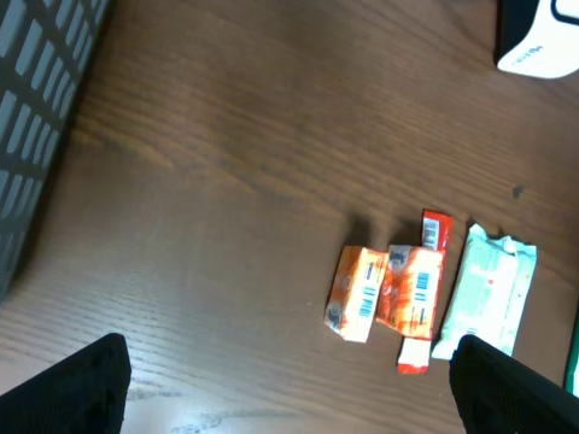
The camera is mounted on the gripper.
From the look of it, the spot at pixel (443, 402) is 0.386 m from the camera.
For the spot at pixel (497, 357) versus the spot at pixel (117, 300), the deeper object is the spot at pixel (117, 300).
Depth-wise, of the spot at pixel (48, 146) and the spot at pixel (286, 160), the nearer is the spot at pixel (48, 146).
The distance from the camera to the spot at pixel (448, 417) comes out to 0.386 m.
